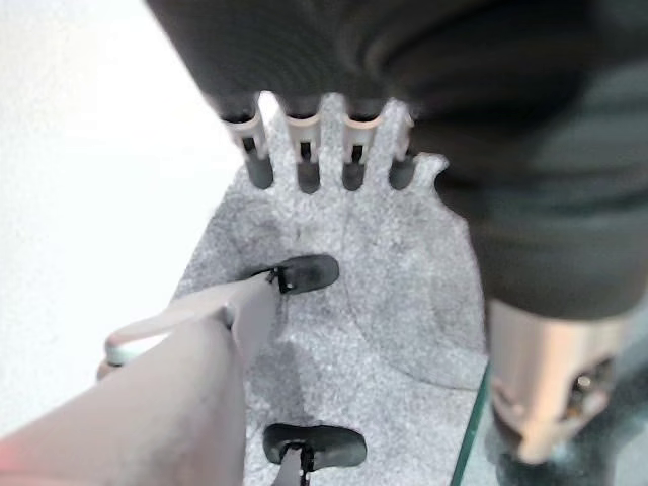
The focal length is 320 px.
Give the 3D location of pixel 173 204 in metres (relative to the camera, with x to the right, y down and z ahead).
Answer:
(-0.305, -0.116, 0.619)

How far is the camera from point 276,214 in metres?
0.620

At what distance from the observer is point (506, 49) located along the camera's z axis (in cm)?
3.6

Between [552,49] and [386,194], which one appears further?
[386,194]

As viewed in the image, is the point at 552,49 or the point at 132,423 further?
the point at 132,423

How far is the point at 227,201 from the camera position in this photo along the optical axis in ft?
2.020

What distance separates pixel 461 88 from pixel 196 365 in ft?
0.654

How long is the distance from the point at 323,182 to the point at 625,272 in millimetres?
584

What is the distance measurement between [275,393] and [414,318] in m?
0.313

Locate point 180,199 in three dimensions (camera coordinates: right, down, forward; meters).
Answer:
(-0.291, -0.124, 0.619)

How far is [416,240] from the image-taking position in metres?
0.631

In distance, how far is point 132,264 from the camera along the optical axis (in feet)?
2.050

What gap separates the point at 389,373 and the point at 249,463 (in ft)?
1.075

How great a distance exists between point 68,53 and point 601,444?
95.8 cm

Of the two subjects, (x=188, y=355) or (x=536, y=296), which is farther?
(x=188, y=355)

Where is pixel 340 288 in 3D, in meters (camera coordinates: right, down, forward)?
(0.019, 0.048, 0.630)

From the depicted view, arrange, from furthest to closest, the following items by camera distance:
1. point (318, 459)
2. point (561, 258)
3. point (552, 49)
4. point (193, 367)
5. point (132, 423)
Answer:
1. point (318, 459)
2. point (193, 367)
3. point (132, 423)
4. point (561, 258)
5. point (552, 49)

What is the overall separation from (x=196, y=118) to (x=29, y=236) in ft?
1.305

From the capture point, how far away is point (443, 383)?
64.7 centimetres

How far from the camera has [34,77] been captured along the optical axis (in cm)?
61.1

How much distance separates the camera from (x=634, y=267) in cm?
6.2

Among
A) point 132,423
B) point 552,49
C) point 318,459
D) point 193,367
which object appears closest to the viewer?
point 552,49

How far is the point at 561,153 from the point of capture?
1.32 inches
